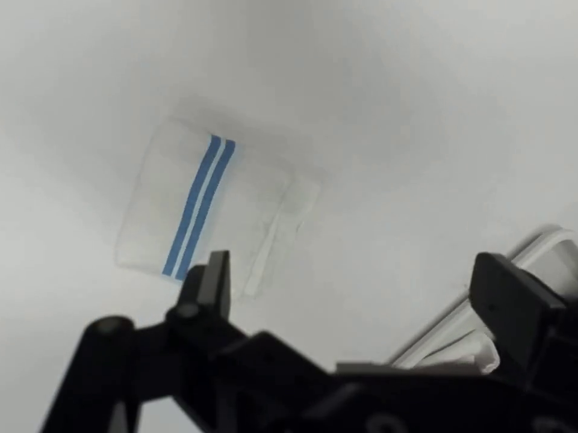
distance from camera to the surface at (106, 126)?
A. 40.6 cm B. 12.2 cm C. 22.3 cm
A
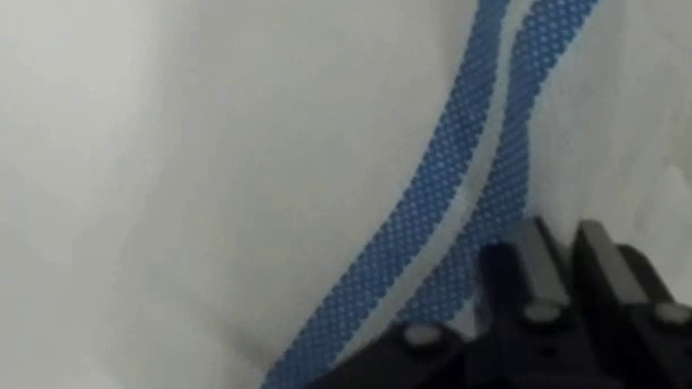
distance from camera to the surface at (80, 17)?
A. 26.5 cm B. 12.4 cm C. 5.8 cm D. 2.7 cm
A
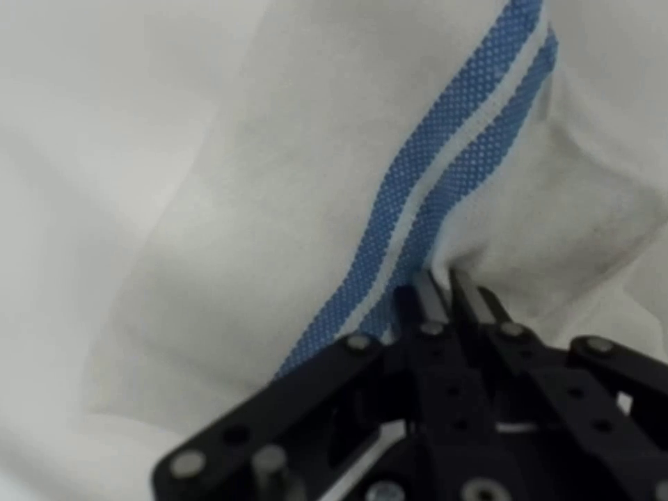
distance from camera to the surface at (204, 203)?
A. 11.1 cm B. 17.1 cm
B
